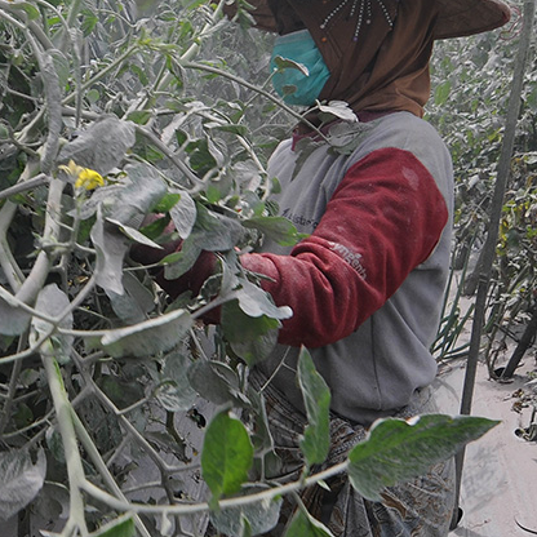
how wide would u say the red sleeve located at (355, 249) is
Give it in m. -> 0.14 metres
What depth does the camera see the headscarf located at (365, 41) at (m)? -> 1.51 metres
